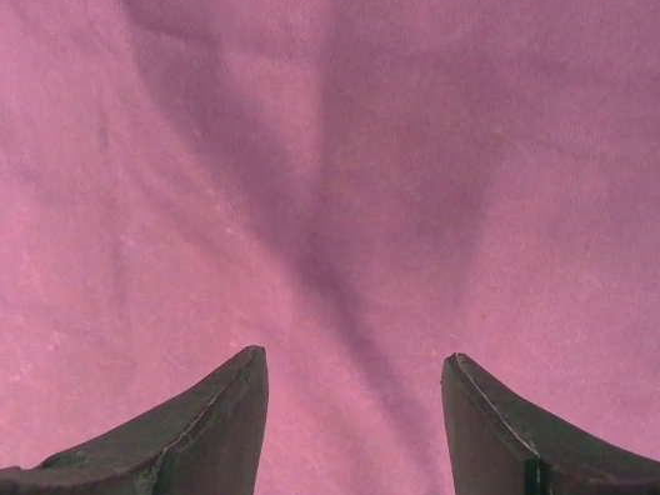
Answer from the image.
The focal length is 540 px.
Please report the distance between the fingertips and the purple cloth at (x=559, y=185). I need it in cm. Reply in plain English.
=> Straight-line range from the fingertips to the purple cloth: 9cm.
